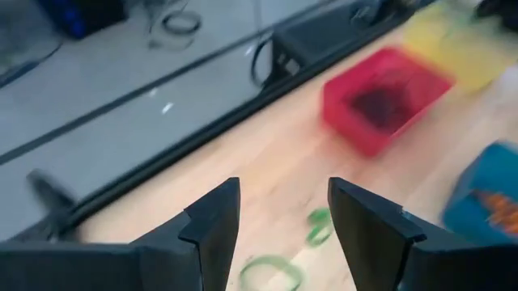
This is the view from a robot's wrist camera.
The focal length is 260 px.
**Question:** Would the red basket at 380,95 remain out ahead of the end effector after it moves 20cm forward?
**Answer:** yes

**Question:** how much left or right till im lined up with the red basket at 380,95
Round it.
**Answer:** right: 20cm

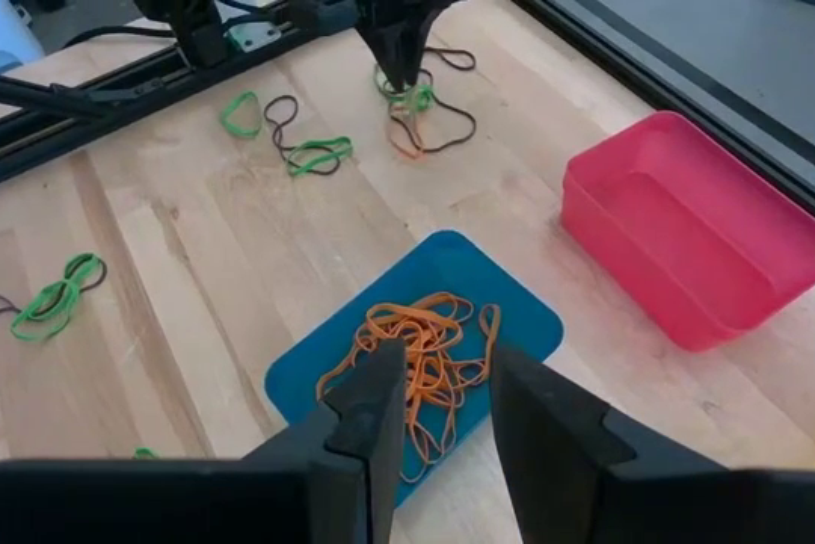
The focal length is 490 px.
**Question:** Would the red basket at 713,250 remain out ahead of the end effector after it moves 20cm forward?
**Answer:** yes

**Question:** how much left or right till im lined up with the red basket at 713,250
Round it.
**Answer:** right: 26cm

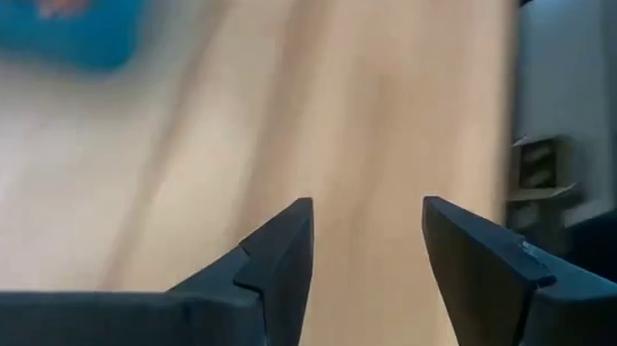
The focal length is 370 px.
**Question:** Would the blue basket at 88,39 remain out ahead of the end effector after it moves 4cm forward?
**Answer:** yes

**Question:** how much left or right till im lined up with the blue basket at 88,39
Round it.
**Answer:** left: 11cm

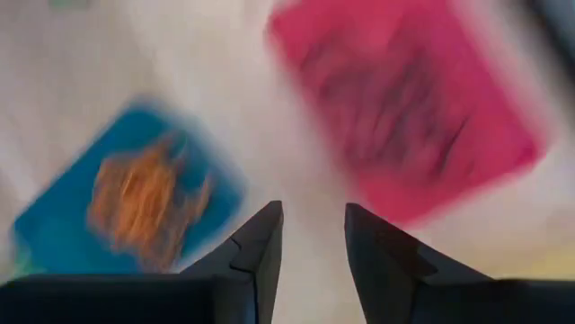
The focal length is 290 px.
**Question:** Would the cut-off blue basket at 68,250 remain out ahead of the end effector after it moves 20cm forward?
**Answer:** no

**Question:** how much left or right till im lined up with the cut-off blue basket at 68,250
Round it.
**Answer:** left: 23cm

